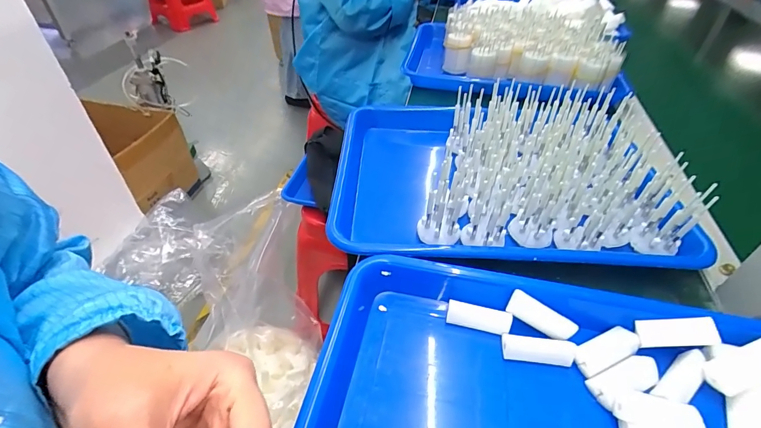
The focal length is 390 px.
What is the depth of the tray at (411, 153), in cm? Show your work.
Edge pixels: (325, 228), (715, 248)
True size: about 41.9 cm
Size in the image = sqrt((715 - 325)^2 + (248 - 228)^2) = 391 px
Distance = focal length * true size / size in the image = 390 * 41.9 / 391 = 41.8 cm
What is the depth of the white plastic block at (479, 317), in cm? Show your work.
Edge pixels: (447, 310), (511, 325)
True size: about 4.9 cm
Size in the image = sqrt((511 - 447)^2 + (325 - 310)^2) = 66 px
Distance = focal length * true size / size in the image = 390 * 4.9 / 66 = 29.0 cm
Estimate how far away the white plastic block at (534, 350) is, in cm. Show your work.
Edge pixels: (501, 346), (575, 355)
True size: about 5.1 cm
Size in the image = sqrt((575 - 501)^2 + (355 - 346)^2) = 75 px
Distance = focal length * true size / size in the image = 390 * 5.1 / 75 = 26.5 cm
